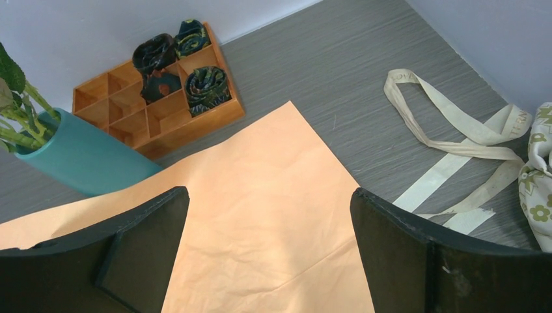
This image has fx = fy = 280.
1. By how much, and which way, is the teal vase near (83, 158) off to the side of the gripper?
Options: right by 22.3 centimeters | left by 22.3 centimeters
left by 22.3 centimeters
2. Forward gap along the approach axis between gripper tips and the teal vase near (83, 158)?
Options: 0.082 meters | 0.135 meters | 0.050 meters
0.135 meters
